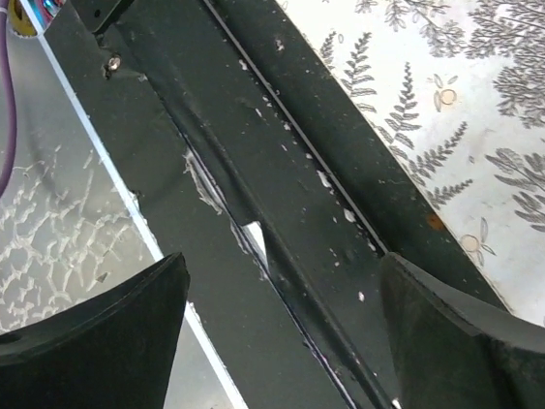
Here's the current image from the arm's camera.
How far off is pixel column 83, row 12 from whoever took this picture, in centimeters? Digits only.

31.9

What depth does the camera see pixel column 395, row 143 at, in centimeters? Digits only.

21.7

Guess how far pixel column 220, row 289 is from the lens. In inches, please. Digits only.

10.2

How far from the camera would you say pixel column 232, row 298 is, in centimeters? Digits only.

25.5

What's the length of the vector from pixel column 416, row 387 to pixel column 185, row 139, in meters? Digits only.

0.216

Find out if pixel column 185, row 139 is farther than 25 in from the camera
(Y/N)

N.

